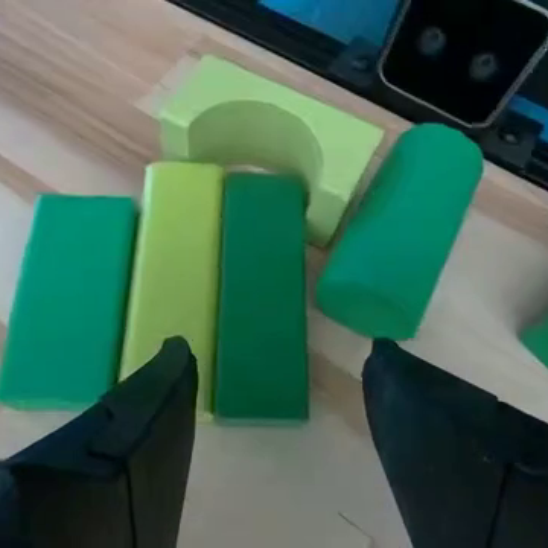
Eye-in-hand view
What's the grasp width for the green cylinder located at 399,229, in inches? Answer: Roughly 1.1 in.
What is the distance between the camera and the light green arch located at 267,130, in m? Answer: It's 0.150 m away.
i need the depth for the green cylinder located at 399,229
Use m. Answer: Depth: 0.132 m.
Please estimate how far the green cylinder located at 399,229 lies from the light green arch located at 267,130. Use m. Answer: I'd say 0.050 m.
